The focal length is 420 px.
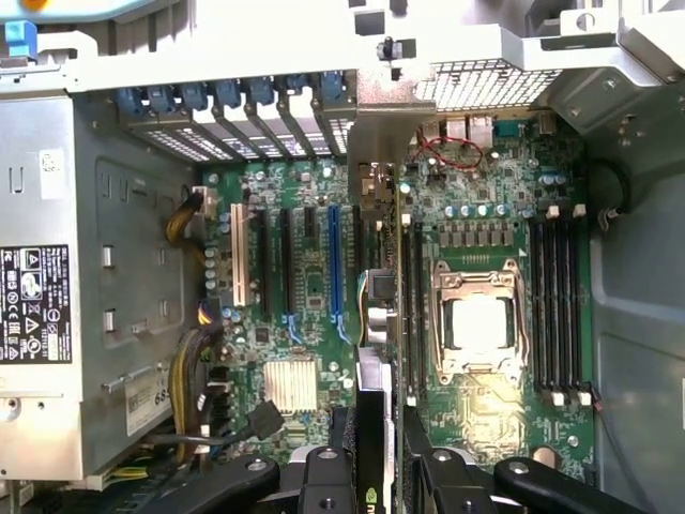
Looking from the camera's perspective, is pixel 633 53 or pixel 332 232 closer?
pixel 633 53

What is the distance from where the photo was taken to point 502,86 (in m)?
0.268

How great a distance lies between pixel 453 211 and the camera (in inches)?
13.46

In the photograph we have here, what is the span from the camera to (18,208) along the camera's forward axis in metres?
0.227

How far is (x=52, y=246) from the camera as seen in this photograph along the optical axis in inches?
8.86

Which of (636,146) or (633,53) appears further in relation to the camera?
(636,146)

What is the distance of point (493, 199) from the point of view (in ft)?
1.138

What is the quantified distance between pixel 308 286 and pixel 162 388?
0.138 metres

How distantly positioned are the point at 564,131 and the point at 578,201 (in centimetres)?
5.8

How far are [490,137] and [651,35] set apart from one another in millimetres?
126

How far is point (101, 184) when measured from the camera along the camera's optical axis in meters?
0.247

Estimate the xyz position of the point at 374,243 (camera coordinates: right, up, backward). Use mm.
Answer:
(27, 15, -356)

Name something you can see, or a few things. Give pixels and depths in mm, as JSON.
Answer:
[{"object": "CPU socket", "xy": [477, 321], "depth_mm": 341}]

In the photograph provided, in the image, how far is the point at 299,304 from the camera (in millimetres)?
362

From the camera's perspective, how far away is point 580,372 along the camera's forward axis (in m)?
0.336

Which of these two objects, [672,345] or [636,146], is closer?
[672,345]

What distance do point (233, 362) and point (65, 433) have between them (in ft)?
0.500

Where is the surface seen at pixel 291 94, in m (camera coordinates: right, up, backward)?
(-0.030, 0.100, -0.252)
